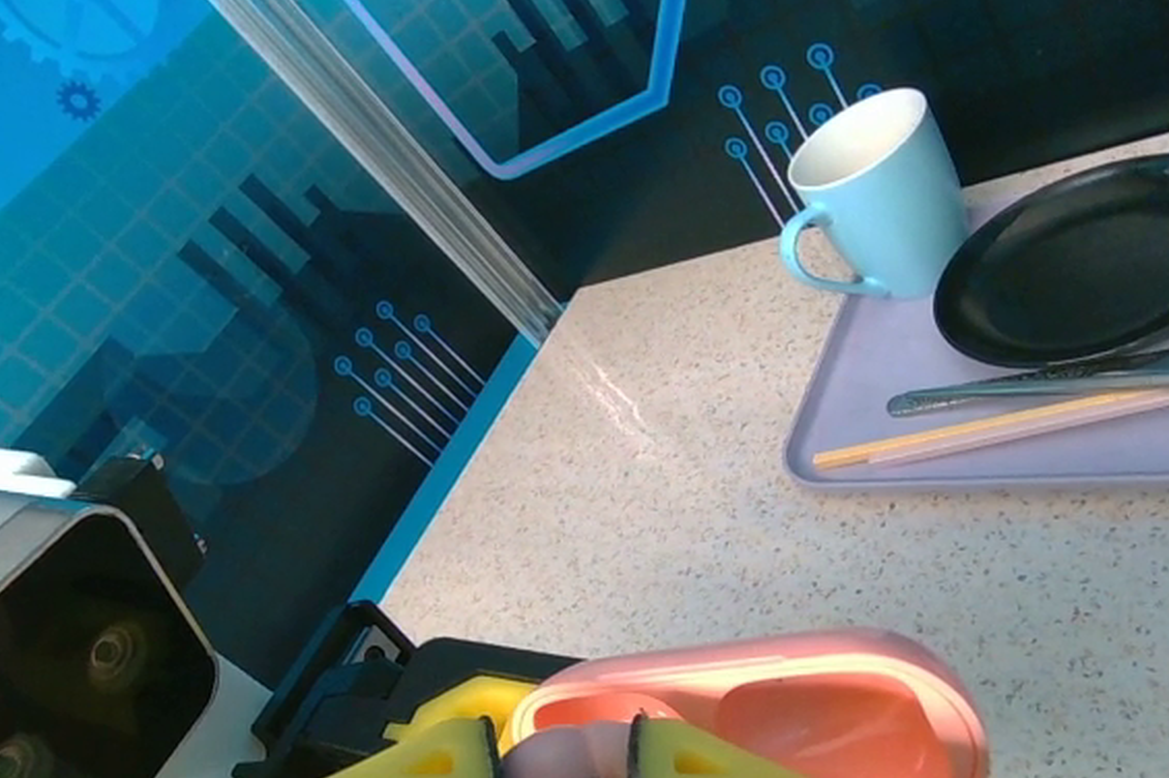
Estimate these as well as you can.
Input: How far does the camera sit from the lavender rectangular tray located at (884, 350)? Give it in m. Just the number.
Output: 0.492
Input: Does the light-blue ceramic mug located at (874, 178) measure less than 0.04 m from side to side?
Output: no
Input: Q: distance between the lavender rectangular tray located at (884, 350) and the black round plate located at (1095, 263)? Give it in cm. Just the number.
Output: 11.5
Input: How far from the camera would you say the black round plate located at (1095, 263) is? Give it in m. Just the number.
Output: 0.417
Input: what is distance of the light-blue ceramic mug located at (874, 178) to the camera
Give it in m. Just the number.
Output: 0.441
